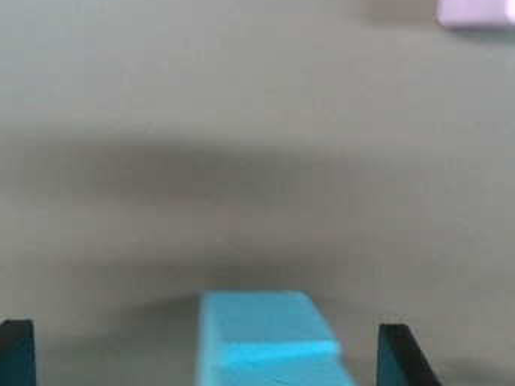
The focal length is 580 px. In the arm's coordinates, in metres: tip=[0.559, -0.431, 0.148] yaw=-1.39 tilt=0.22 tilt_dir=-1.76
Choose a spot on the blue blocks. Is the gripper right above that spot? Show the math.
Blue blocks: at (278, 379)
Spot straight below the gripper: (166, 184)
Error right in the image ~ 0.040 m
Error up in the image ~ -0.070 m
Image right, in the arm's axes = (cos(yaw), sin(yaw)) = (cos(-1.39), sin(-1.39)) = (0.180, -0.984)
Image up, in the arm's axes = (-sin(yaw), cos(yaw)) = (0.984, 0.180)
Move = error right * image right + error up * image up = 0.040 * (0.180, -0.984) + (-0.070) * (0.984, 0.180) = (-0.062, -0.052) m
New position = tip + move = (0.559, -0.431) + (-0.062, -0.052) = (0.497, -0.483) m
Distance to move = sqrt((-0.062)**2 + (-0.052)**2) = 0.081 m
Lined up (within 0.02 m)? 0.081 >= 0.02, so no
